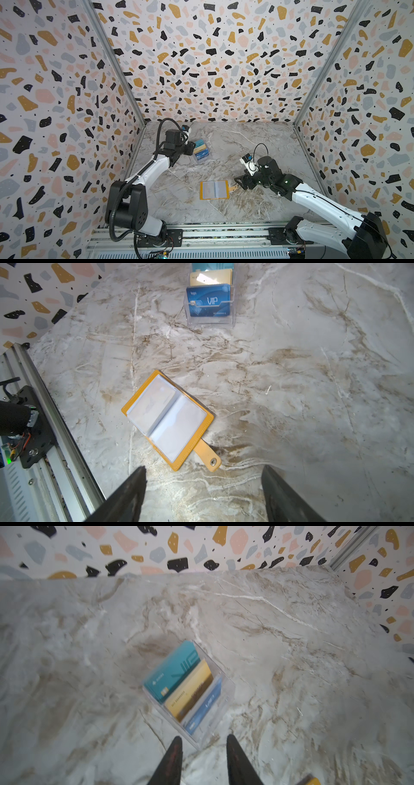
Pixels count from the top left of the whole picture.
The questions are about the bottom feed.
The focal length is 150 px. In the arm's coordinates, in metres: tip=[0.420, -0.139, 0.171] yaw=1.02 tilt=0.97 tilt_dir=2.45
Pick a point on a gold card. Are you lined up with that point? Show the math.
Gold card: pixel (190, 689)
Where the gripper would land if lowered straight down: (183, 746)
Error right in the image ≈ 0.001 m
Error up in the image ≈ 0.067 m
Image right, in the arm's axes = (cos(yaw), sin(yaw)) = (cos(1.02), sin(1.02)) = (0.523, 0.852)
Image up, in the arm's axes = (-sin(yaw), cos(yaw)) = (-0.852, 0.523)
Move = error right * image right + error up * image up = 0.001 * (0.523, 0.852) + 0.067 * (-0.852, 0.523) = (-0.057, 0.036) m
Target = tip + move = (0.420, -0.139) + (-0.057, 0.036) = (0.363, -0.103) m
Distance to move = sqrt((-0.057)^2 + 0.036^2) = 0.067 m
Lined up (within 0.02 m)? 0.067 >= 0.02, so no
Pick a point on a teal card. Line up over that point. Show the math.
Teal card: pixel (172, 671)
Where the gripper would land if lowered straight down: (183, 746)
Error right in the image ≈ -0.025 m
Error up in the image ≈ 0.087 m
Image right, in the arm's axes = (cos(yaw), sin(yaw)) = (cos(1.02), sin(1.02)) = (0.523, 0.852)
Image up, in the arm's axes = (-sin(yaw), cos(yaw)) = (-0.852, 0.523)
Move = error right * image right + error up * image up = -0.025 * (0.523, 0.852) + 0.087 * (-0.852, 0.523) = (-0.087, 0.024) m
Target = tip + move = (0.420, -0.139) + (-0.087, 0.024) = (0.333, -0.115) m
Distance to move = sqrt((-0.087)^2 + 0.024^2) = 0.090 m
Lined up before moving (within 0.02 m)? 0.090 >= 0.02, so no
